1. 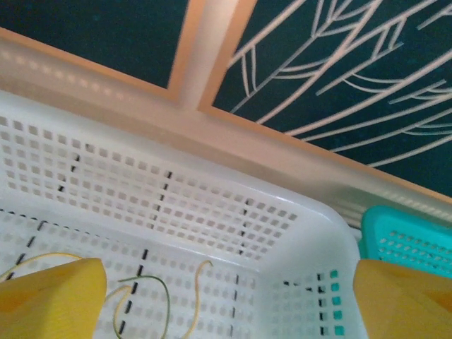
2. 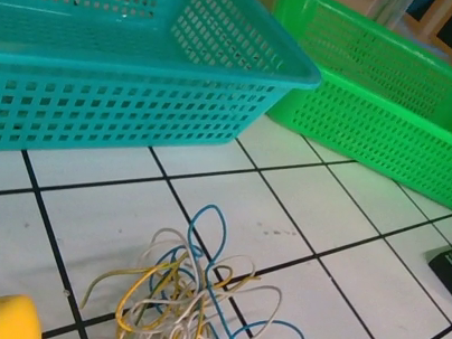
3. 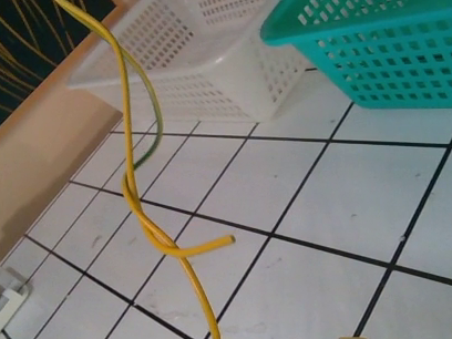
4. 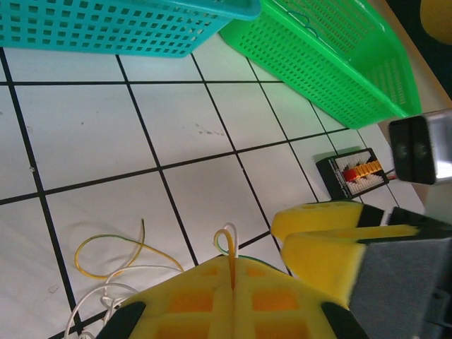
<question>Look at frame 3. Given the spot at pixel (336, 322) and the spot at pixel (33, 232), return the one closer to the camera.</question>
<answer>The spot at pixel (336, 322)</answer>
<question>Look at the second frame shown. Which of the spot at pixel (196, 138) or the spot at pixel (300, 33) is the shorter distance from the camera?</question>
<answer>The spot at pixel (196, 138)</answer>
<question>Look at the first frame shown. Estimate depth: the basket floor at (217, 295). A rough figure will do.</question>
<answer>27 cm</answer>
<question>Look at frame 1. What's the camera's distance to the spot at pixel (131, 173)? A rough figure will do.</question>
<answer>23 cm</answer>
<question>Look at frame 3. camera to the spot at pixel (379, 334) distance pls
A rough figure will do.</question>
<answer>24 cm</answer>
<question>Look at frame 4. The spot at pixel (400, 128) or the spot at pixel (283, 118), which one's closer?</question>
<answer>The spot at pixel (400, 128)</answer>
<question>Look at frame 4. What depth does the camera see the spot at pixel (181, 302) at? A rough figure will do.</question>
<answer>7 cm</answer>
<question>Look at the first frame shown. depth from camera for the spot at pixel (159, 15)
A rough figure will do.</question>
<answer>20 cm</answer>
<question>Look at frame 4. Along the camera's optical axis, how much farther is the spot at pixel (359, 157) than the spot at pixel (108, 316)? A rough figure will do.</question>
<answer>24 cm</answer>
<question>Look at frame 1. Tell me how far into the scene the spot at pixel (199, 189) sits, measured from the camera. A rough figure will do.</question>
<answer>24 cm</answer>
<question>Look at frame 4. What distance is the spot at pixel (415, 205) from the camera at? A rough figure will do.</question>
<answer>52 cm</answer>
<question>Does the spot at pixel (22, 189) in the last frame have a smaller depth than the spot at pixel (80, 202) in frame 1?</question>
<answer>Yes</answer>
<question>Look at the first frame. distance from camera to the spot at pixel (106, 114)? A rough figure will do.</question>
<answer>28 cm</answer>
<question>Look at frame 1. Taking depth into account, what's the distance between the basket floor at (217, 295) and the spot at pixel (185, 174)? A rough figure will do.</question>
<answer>13 cm</answer>
